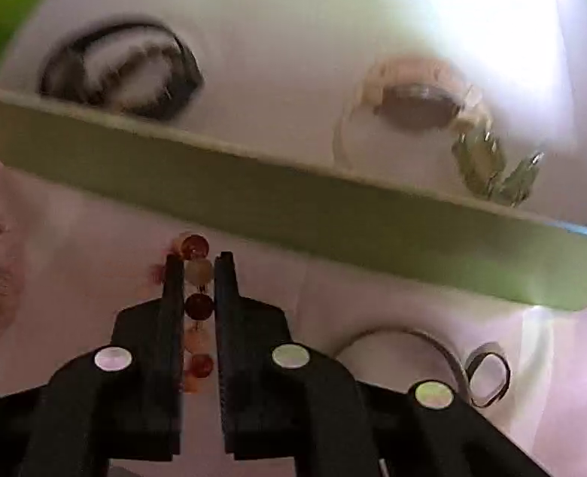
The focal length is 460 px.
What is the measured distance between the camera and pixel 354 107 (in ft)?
0.541

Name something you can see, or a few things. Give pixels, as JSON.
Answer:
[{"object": "amber bead bracelet", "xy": [196, 306]}]

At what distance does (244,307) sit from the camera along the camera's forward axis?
0.103 m

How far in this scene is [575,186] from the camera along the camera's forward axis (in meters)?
0.189

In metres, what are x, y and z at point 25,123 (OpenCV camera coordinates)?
(-0.089, -0.037, 0.133)

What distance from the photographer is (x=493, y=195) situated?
161mm

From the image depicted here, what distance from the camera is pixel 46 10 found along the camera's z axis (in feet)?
0.604

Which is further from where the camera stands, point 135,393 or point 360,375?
point 360,375

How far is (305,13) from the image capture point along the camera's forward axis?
0.727ft

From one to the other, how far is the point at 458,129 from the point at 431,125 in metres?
0.022

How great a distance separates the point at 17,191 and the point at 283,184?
137mm

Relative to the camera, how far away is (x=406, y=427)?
0.076 metres

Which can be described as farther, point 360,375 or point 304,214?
point 360,375

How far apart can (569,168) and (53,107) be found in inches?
8.53

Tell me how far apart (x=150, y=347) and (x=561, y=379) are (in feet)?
0.536

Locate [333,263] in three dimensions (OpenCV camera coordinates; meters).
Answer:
(0.016, 0.010, 0.179)

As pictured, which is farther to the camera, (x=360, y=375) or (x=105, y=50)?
(x=105, y=50)

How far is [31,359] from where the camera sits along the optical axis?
16.1 cm
